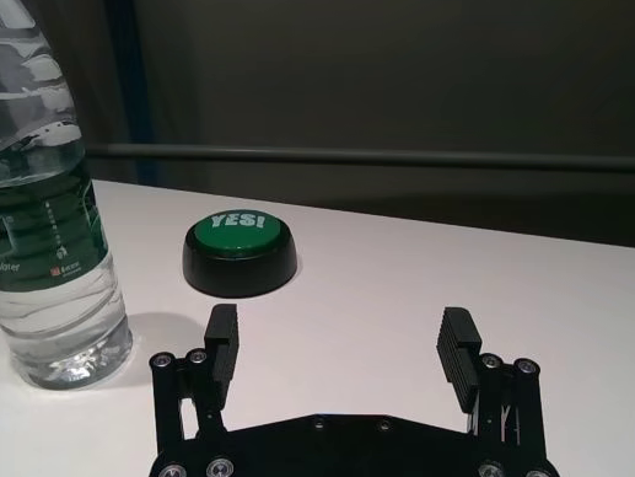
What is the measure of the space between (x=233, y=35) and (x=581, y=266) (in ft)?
2.332

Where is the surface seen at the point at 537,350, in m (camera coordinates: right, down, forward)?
(0.139, 0.071, 0.307)

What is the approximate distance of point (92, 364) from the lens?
0.276 m

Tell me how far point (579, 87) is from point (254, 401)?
79.1 centimetres

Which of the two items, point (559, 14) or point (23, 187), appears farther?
point (559, 14)

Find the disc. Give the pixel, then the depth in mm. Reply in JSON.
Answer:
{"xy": [240, 248], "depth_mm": 354}

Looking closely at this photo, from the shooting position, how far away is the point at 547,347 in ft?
1.016

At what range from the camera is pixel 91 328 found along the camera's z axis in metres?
0.267

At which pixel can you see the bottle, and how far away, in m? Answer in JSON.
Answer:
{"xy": [28, 204], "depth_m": 0.217}

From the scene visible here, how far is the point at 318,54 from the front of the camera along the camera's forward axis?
861 mm

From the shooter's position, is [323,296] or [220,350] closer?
[220,350]

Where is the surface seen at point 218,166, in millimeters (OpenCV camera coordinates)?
(-201, -144, 979)

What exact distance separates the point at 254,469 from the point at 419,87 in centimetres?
83.8

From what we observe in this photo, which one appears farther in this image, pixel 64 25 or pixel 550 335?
pixel 64 25

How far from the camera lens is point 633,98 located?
80.4 cm

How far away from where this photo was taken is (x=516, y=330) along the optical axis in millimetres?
327

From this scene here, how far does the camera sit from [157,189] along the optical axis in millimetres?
577

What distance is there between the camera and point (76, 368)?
0.271m

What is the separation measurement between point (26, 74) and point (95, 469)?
182 millimetres
